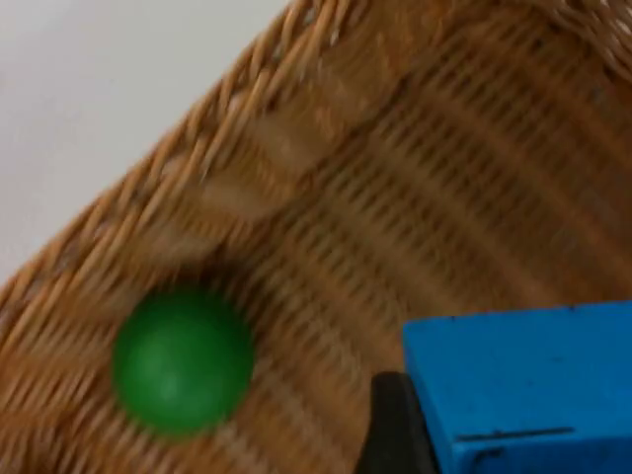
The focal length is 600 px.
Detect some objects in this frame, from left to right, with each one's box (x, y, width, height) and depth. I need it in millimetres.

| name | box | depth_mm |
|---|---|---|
| wicker basket | [0, 0, 632, 474] | 201 |
| green ball | [113, 288, 142, 148] | 168 |

